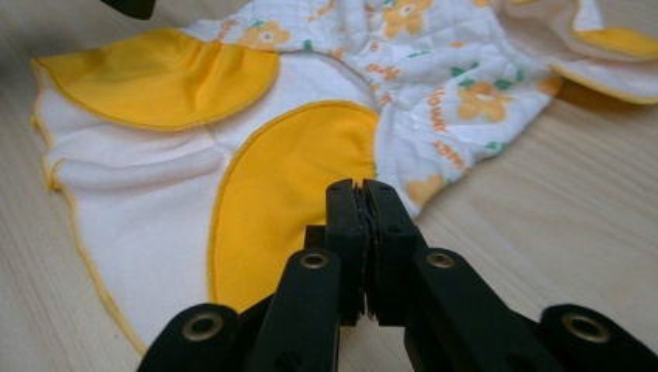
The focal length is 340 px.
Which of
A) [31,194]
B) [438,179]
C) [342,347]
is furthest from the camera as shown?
[31,194]

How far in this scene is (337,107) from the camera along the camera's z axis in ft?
0.557

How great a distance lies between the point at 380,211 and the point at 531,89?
0.143 meters

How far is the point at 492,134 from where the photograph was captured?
0.162 m

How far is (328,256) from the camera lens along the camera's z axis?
7.0cm

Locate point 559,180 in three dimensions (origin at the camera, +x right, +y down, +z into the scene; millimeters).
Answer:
(107, -2, 155)

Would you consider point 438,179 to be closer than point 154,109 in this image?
Yes

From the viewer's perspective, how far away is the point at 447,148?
0.510 feet

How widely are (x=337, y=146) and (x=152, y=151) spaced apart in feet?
0.323

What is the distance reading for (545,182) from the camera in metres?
0.155

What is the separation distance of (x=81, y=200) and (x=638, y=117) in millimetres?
284

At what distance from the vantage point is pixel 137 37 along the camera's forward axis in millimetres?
226

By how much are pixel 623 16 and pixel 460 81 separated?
140mm

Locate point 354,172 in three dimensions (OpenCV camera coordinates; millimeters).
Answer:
(12, -6, 154)

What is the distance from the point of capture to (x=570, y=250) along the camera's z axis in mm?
138

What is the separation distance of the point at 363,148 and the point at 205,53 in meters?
0.121

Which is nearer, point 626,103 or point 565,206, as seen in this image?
point 565,206

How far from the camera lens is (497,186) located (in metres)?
0.155

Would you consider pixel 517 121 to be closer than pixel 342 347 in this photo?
No

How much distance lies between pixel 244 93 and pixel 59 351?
14.1 cm

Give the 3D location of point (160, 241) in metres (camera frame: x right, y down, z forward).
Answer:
(-0.075, 0.025, 0.150)

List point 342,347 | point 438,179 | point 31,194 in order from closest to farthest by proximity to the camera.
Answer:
point 342,347
point 438,179
point 31,194

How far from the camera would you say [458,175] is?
0.152 m
